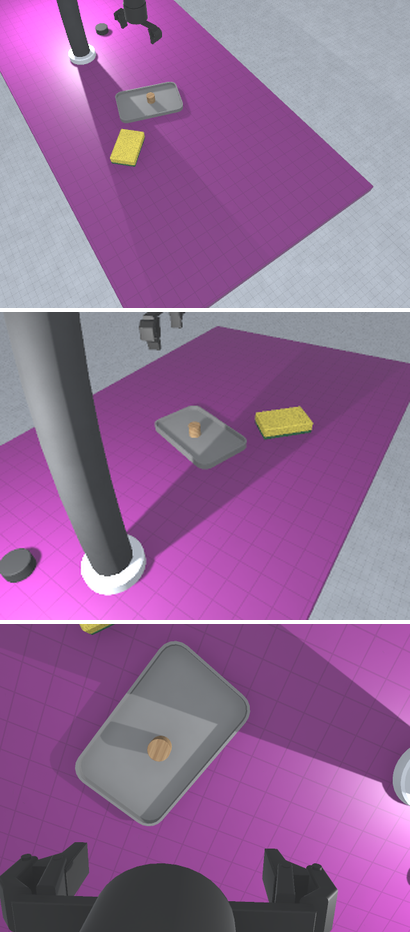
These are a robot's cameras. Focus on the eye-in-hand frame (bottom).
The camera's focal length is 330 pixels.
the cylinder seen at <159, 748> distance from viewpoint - 0.364 meters
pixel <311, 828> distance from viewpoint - 0.425 meters
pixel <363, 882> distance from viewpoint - 0.448 meters
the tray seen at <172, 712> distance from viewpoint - 0.379 meters
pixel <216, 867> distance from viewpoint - 0.437 meters
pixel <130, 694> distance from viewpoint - 0.372 meters
